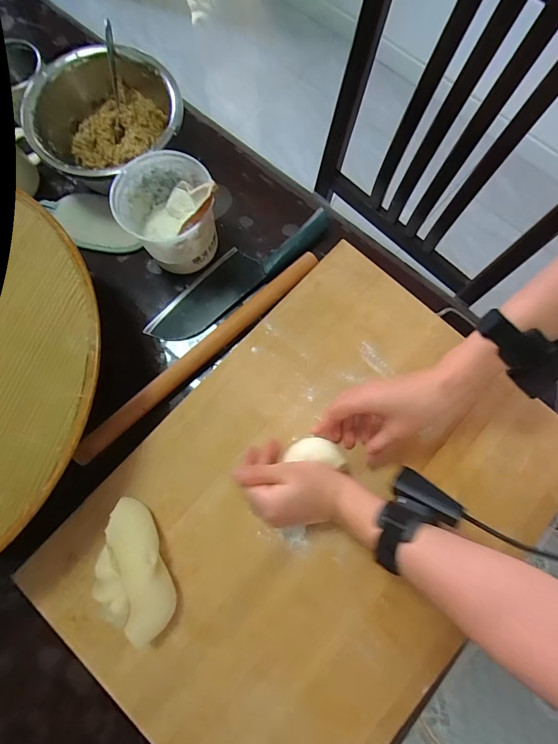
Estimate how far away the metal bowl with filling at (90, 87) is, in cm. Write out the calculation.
Edges: (41, 162), (162, 64)
Real size across the view ≈ 20.8 cm
Size in the image = √((162 − 41)² + (162 − 64)²) = 156 px
Focal length ≈ 370 px
Depth = focal length × real size ÷ size in the image = 370 × 20.8 ÷ 156 = 49.3 cm
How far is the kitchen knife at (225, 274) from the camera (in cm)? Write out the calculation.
Edges: (153, 337), (322, 208)
Real size across the view ≈ 29.3 cm
Size in the image = √((322 − 153)² + (337 − 208)²) = 213 px
Depth = focal length × real size ÷ size in the image = 370 × 29.3 ÷ 213 = 50.9 cm
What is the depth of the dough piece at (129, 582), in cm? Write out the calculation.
Edges: (111, 511), (152, 642)
Real size across the view ≈ 14.3 cm
Size in the image = √((152 − 111)² + (642 − 511)²) = 137 px
Depth = focal length × real size ÷ size in the image = 370 × 14.3 ÷ 137 = 38.6 cm
